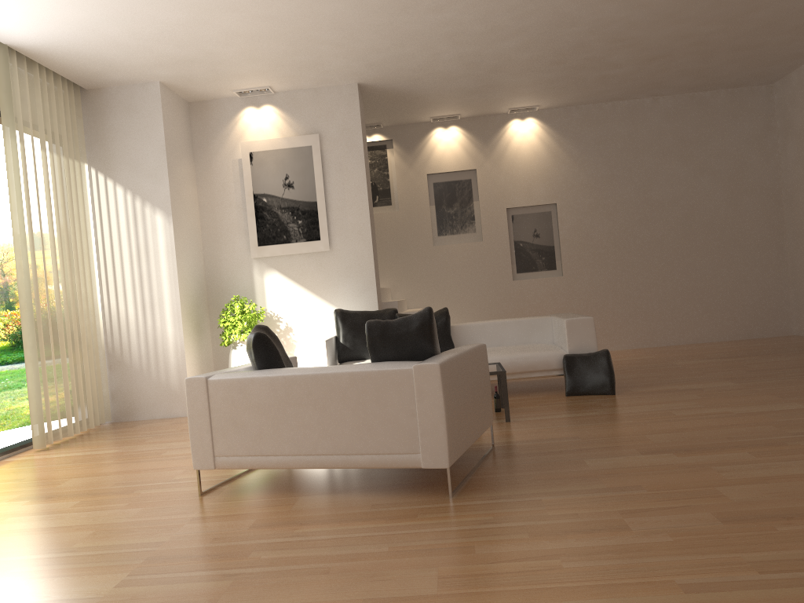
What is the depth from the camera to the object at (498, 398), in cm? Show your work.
Opposite edges: (496, 385), (498, 412)
True size across the view ≈ 24.2 cm
Size in the image = √((498 − 496)² + (412 − 385)²) = 27 px
Focal length ≈ 700 px
Distance = focal length × true size / size in the image = 700 × 24.2 / 27 = 627.4 cm
